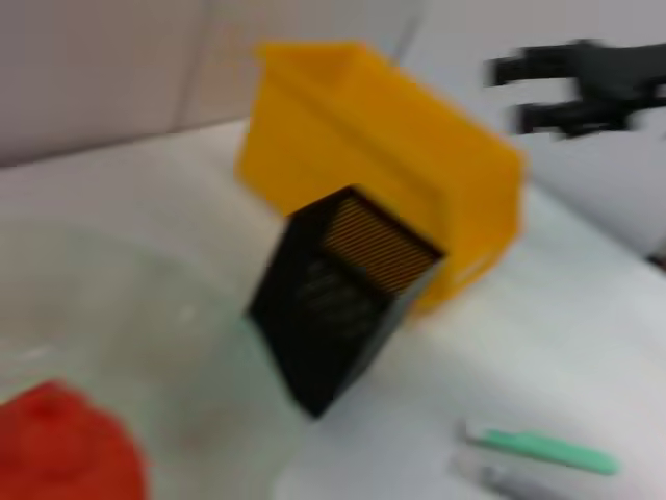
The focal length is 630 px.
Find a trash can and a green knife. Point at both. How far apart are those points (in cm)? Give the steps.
Trash can: at (385, 177), depth: about 43.4 cm
Green knife: at (542, 450), depth: about 42.2 cm
Gap across the image: about 20.9 cm
Depth gap = 43.4 - 42.2 = 1.2 cm
Total distance = sqrt(gap across the image^2 + depth gap^2) = sqrt(20.9^2 + 1.2^2) = 20.9 cm
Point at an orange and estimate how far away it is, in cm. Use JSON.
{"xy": [61, 448], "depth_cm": 22.9}
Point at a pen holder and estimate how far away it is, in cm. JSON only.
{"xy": [339, 291], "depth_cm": 32.7}
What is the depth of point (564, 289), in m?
0.633
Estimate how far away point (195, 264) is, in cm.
43.7
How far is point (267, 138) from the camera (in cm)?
48.4
